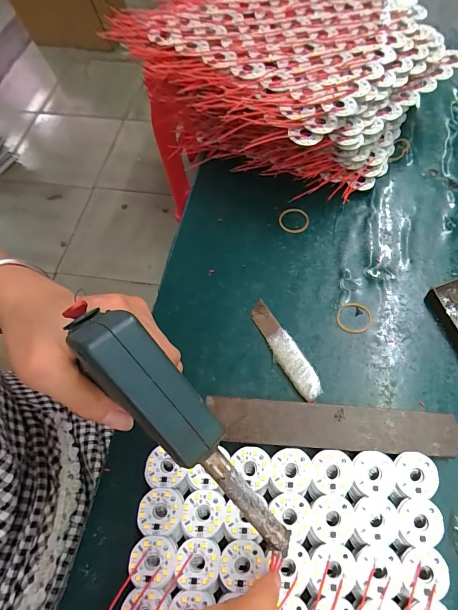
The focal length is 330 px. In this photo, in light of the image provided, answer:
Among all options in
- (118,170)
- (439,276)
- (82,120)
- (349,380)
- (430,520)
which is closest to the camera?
(430,520)

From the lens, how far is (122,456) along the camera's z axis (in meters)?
0.30

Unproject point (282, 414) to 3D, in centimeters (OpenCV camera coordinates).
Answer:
(4.6, 9.0, 25.3)

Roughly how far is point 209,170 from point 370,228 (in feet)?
0.62

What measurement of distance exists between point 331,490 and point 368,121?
0.33 meters

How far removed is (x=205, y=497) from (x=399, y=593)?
14.6cm

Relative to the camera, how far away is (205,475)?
239mm

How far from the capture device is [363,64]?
1.054 feet

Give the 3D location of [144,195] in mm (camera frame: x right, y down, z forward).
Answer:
(-272, -372, 1327)

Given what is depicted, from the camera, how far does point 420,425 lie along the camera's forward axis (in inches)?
8.92

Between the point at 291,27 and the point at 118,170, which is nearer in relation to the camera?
the point at 291,27

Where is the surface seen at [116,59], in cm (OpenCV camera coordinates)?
(-40.4, -94.9, 156.6)

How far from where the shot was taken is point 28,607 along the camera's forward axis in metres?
0.27

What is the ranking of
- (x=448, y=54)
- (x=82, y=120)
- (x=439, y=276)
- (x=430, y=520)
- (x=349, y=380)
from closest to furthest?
(x=430, y=520)
(x=349, y=380)
(x=439, y=276)
(x=448, y=54)
(x=82, y=120)

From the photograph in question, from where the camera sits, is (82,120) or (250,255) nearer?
(250,255)

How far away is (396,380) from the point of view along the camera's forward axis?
0.26 m

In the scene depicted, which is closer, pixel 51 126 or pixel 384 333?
pixel 384 333

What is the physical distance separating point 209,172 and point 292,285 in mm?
167

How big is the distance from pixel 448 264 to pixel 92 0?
5.960 ft

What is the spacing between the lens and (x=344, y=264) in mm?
322

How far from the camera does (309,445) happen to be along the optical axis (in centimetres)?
23.7

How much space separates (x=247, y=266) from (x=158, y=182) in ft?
3.53

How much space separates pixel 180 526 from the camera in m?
0.23
